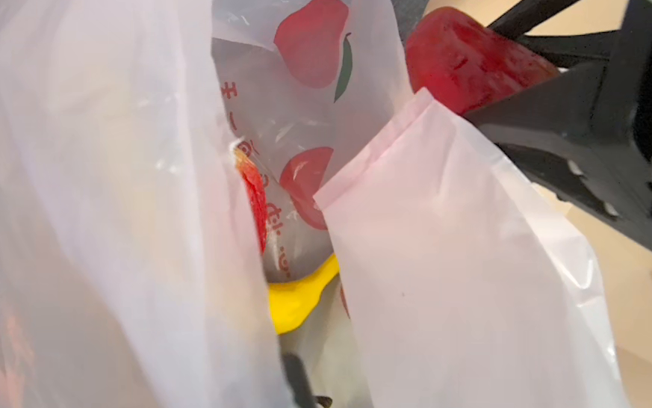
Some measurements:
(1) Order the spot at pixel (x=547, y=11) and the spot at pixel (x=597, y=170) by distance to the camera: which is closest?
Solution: spot at pixel (x=597, y=170)
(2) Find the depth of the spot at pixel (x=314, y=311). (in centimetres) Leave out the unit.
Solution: 32.1
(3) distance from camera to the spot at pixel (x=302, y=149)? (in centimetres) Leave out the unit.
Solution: 30.9
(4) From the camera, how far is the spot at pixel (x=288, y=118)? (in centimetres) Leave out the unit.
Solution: 32.0
